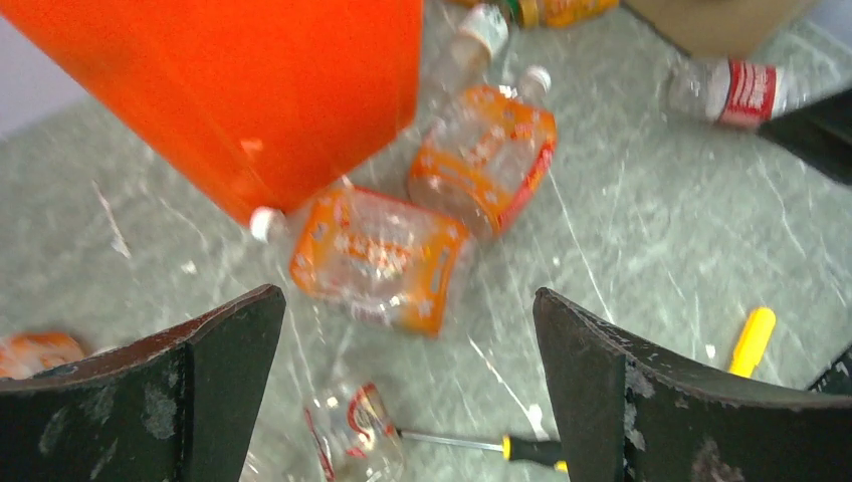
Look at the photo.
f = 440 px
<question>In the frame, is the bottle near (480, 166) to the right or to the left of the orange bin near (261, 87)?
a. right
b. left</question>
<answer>a.</answer>
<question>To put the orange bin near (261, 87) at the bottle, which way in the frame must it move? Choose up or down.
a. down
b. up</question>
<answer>a.</answer>
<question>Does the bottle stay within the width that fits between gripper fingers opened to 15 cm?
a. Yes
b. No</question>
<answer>a.</answer>
